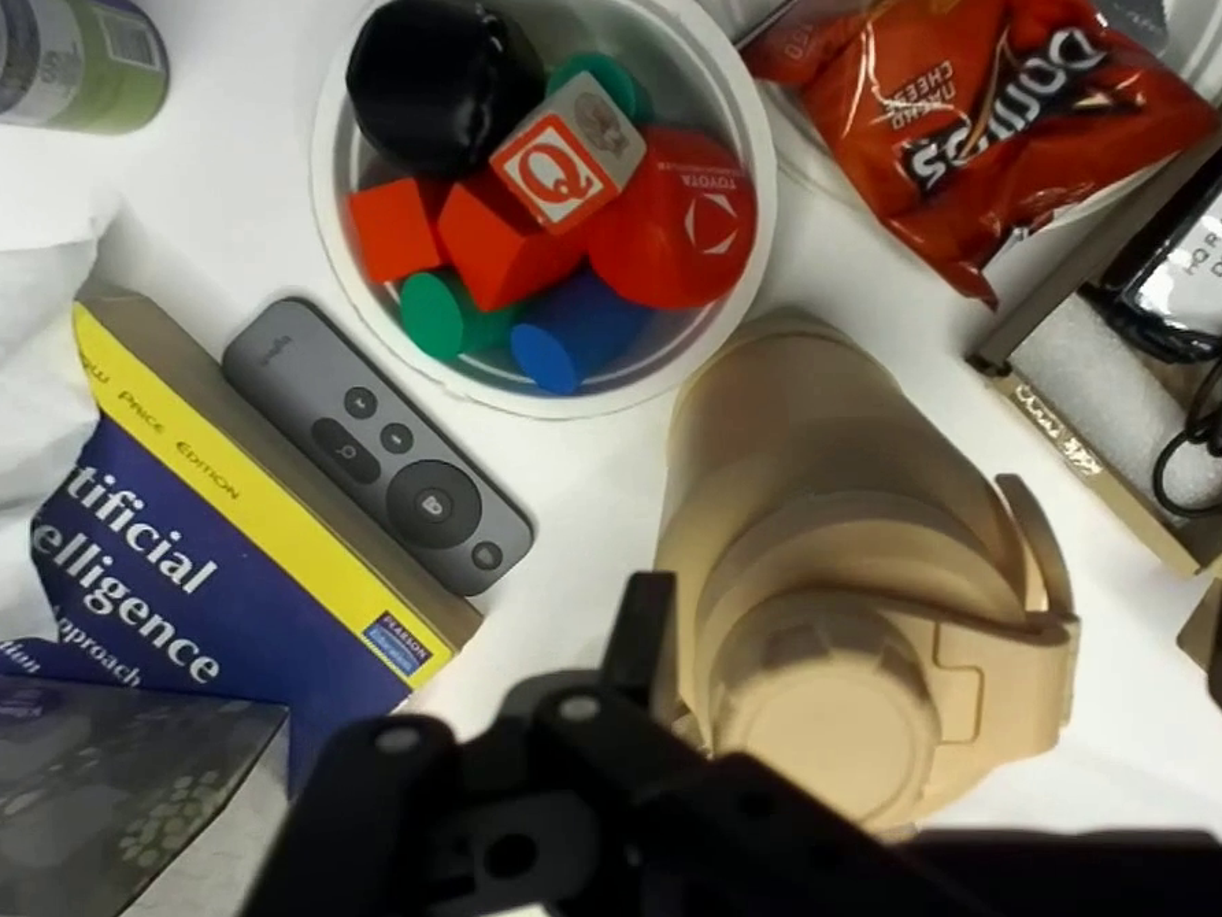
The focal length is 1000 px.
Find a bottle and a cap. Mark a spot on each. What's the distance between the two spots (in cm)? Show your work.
Bottle: pixel (39, 63), depth ≈ 30.3 cm
Cap: pixel (671, 237), depth ≈ 32.3 cm
Offset in the image plane ≈ 19.4 cm
Depth offset = 32.3 - 30.3 = 2.0 cm
Straight-line distance = √(offset in the image plane² + depth offset²) = √(19.4² + 2.0²) = 19.5 cm
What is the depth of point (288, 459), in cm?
39.7
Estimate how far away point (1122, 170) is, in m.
0.362
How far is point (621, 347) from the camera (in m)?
0.365
